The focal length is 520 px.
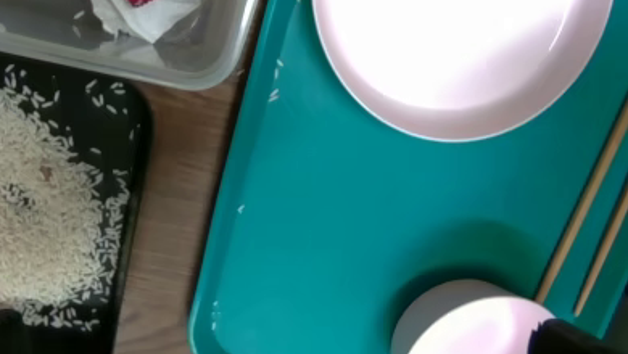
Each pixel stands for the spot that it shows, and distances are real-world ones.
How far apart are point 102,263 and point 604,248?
355 millimetres

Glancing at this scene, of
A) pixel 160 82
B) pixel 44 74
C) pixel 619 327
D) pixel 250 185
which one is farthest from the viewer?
pixel 619 327

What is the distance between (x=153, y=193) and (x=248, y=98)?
0.280 ft

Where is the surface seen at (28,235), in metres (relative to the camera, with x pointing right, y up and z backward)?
(-0.175, -0.036, -0.310)

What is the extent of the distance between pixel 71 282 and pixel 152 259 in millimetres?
51

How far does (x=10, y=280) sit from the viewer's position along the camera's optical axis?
31.5cm

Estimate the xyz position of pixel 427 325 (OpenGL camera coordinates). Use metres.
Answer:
(0.071, -0.094, -0.339)

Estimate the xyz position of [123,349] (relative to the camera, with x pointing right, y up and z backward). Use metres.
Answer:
(-0.130, -0.117, -0.350)

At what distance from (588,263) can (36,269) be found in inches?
15.15

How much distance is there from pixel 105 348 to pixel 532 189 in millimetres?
302

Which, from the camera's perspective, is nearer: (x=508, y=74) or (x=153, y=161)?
(x=153, y=161)

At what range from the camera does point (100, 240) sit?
1.051 feet

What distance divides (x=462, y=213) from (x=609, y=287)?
0.443 feet

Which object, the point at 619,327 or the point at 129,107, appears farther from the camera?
the point at 619,327

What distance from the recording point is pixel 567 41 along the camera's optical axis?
34.3cm

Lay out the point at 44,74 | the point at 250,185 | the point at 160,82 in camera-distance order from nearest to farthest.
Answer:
the point at 160,82 < the point at 44,74 < the point at 250,185

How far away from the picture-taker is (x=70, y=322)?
0.332 metres

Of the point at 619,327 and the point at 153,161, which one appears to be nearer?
the point at 153,161

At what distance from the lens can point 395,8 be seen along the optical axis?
31.8 centimetres

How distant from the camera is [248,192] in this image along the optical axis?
1.097 ft

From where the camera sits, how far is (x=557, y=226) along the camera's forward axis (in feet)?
1.271

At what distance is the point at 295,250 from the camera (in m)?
0.352

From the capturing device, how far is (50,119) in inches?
11.63
